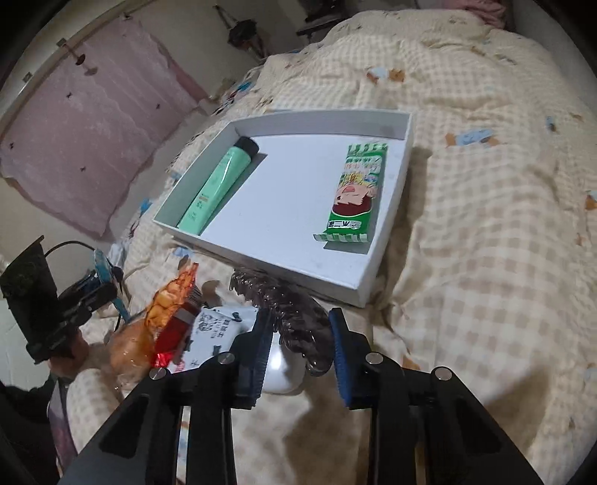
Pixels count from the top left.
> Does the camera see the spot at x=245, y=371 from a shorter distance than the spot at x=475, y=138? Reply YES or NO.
YES.
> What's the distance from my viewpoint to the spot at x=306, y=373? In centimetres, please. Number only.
13.0
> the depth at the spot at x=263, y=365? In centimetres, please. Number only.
8.3
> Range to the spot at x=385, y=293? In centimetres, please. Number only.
15.3
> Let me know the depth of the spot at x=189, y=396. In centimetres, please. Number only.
6.4
